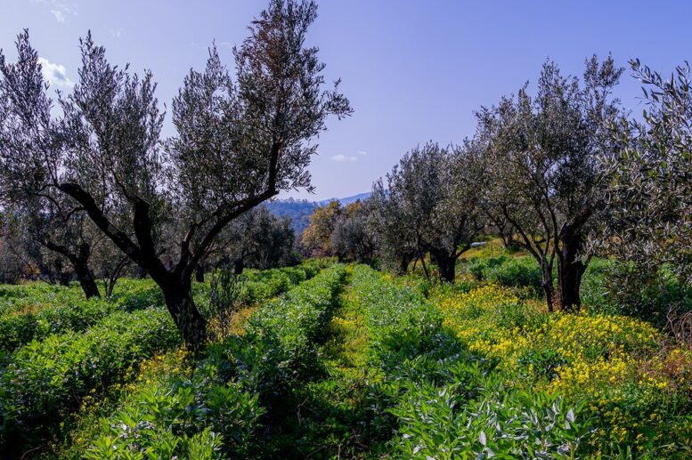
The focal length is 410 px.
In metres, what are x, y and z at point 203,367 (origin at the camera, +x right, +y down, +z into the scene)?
(-2.82, 2.72, 7.87)

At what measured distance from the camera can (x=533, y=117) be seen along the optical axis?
49.1 ft

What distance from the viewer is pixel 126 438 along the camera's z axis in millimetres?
5218

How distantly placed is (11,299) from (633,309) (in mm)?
31808

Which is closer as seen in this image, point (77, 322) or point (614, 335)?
point (614, 335)

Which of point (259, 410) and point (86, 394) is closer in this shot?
point (259, 410)

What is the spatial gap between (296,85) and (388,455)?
881cm

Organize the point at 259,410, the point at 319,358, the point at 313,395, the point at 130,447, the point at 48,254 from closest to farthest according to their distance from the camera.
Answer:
1. the point at 130,447
2. the point at 259,410
3. the point at 313,395
4. the point at 319,358
5. the point at 48,254

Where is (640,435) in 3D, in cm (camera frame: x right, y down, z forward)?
(416, 291, 562)

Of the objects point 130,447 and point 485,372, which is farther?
point 485,372

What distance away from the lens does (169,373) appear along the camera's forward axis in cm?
902

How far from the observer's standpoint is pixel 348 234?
57.8m

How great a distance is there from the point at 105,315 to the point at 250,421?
44.8 feet

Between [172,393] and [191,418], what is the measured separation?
66 centimetres

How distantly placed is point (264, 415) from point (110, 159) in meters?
7.98

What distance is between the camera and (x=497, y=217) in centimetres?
1896

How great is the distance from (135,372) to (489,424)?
909 centimetres

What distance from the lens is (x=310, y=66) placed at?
1081 centimetres

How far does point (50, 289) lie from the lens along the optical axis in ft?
97.4

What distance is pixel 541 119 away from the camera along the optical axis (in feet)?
47.5

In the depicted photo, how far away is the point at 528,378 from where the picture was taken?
23.7 ft

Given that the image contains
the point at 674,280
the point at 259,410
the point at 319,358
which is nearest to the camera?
the point at 259,410

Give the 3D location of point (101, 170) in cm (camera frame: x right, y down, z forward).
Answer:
(-683, -164, 1153)
